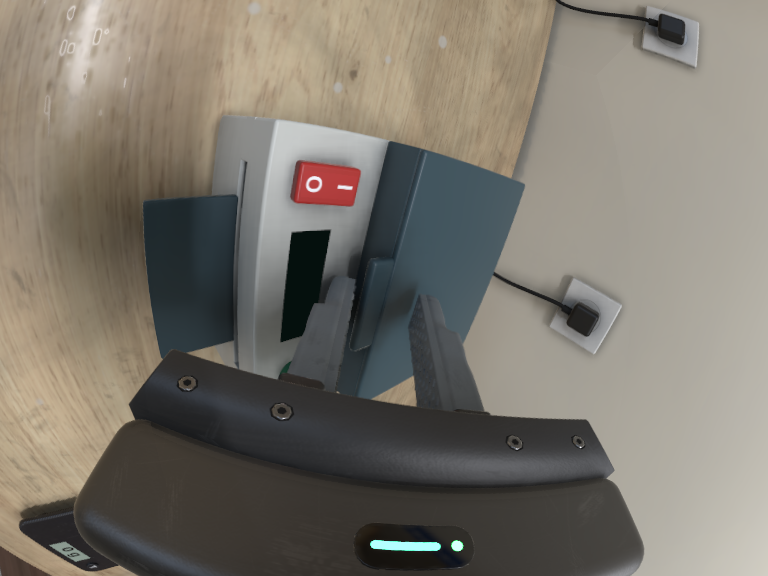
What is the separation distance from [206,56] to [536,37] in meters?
0.410

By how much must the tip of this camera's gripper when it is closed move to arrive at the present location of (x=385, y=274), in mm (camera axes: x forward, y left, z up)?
(-12, -1, 14)

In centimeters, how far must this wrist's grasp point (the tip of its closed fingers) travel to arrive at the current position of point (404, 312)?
1.9

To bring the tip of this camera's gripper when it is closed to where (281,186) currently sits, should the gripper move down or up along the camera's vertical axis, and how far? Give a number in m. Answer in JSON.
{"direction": "up", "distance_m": 0.045}

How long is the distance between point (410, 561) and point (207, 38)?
206 mm

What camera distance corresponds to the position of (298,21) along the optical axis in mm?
132

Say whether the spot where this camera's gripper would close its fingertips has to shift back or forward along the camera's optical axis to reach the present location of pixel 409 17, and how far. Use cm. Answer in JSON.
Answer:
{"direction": "forward", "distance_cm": 2.3}

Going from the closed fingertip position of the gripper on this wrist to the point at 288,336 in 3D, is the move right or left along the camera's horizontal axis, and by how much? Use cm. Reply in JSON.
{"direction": "left", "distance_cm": 4.6}

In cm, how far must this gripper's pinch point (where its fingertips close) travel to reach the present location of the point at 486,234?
9.0

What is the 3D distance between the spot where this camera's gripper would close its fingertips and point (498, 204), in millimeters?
102

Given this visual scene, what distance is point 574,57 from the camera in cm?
31.0

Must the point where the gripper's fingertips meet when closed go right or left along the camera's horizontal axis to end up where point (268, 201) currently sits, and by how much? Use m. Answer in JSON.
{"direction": "left", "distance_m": 0.042}

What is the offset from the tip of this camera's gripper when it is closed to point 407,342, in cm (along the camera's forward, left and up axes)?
(3.5, -1.5, -2.5)

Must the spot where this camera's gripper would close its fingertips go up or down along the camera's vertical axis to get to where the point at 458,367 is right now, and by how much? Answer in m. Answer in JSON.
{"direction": "down", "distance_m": 0.019}

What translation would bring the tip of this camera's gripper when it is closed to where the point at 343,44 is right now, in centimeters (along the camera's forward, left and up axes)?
(0.7, 2.6, 16.5)

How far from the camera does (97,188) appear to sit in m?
0.106

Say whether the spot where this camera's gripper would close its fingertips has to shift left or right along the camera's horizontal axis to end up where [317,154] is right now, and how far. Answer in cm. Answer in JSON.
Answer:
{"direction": "left", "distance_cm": 2.5}

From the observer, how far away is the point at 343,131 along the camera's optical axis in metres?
0.113

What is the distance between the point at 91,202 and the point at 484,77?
1.148 ft

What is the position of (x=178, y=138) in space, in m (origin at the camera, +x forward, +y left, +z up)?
(0.127, 0.108, 0.078)
